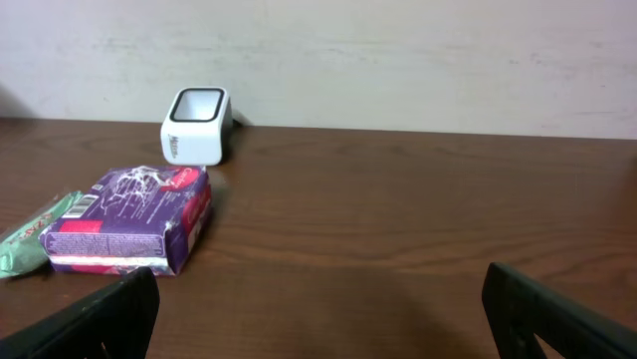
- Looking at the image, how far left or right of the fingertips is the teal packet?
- Left by 25.8 cm
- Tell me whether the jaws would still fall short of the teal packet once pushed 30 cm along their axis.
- No
